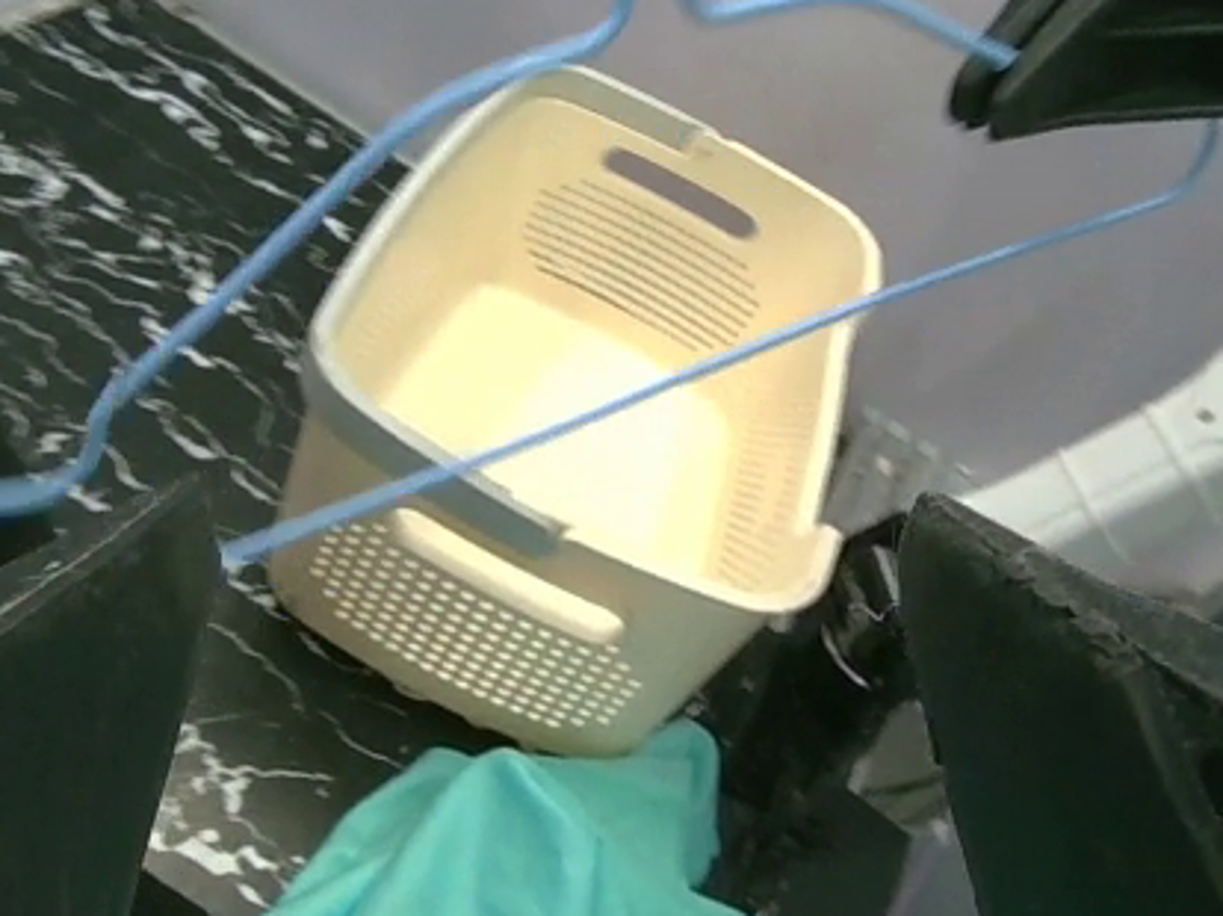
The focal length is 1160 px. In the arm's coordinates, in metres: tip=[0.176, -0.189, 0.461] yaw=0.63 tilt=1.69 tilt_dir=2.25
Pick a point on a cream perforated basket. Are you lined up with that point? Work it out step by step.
Cream perforated basket: at (500, 648)
Going straight down, the gripper lands: below the image
Gap right in the image: about 0.115 m
Gap up in the image: about 0.222 m
Image right, in the arm's axes = (cos(yaw), sin(yaw)) = (cos(0.63), sin(0.63)) = (0.808, 0.589)
Image up, in the arm's axes = (-sin(yaw), cos(yaw)) = (-0.589, 0.808)
Move = gap right * image right + gap up * image up = 0.115 * (0.808, 0.589) + 0.222 * (-0.589, 0.808) = (-0.038, 0.247) m
Target = tip + move = (0.176, -0.189) + (-0.038, 0.247) = (0.138, 0.058) m
Distance to move = sqrt((-0.038)^2 + 0.247^2) = 0.250 m
Lined up (within 0.02 m)? 0.250 >= 0.02, so no
